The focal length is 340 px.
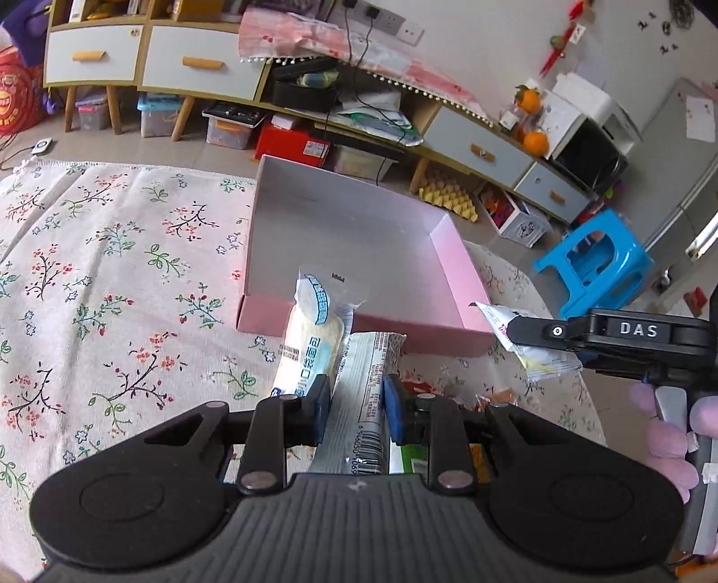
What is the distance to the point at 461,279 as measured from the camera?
386 millimetres

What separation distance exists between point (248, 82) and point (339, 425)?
0.975 m

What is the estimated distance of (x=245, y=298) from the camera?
217mm

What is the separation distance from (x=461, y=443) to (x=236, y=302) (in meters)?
0.227

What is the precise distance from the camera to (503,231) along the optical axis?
1.354 m

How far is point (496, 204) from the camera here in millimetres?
1389

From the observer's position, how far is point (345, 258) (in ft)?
1.150

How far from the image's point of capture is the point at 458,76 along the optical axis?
1.046 meters

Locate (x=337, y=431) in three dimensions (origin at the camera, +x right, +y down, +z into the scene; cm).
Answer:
(-0.7, 5.0, 12.5)

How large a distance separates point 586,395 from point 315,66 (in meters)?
0.975

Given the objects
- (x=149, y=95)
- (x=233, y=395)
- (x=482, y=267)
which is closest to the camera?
(x=233, y=395)

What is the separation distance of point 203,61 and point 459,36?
0.908 metres

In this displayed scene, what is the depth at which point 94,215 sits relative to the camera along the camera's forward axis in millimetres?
240

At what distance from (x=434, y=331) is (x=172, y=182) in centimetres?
30.8

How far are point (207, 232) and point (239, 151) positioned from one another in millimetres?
833

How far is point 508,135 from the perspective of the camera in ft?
3.446

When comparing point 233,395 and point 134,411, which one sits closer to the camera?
point 134,411

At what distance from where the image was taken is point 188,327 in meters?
0.229

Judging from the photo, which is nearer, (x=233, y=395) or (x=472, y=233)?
(x=233, y=395)

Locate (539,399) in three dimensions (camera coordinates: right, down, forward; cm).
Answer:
(22.1, 11.4, 34.8)

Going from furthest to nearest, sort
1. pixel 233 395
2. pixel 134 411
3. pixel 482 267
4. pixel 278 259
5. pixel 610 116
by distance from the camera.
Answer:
pixel 610 116, pixel 482 267, pixel 278 259, pixel 233 395, pixel 134 411

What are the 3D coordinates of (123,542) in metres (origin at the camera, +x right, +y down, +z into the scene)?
(-0.038, 0.039, 0.034)
